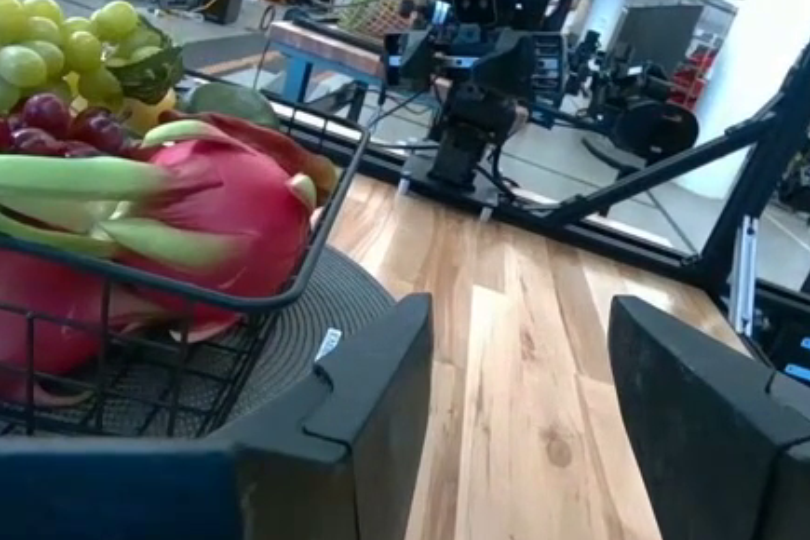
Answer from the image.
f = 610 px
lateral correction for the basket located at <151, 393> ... Left
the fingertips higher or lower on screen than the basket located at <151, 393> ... Higher
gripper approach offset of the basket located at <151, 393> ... 0.163 metres
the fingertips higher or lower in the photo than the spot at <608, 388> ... Higher
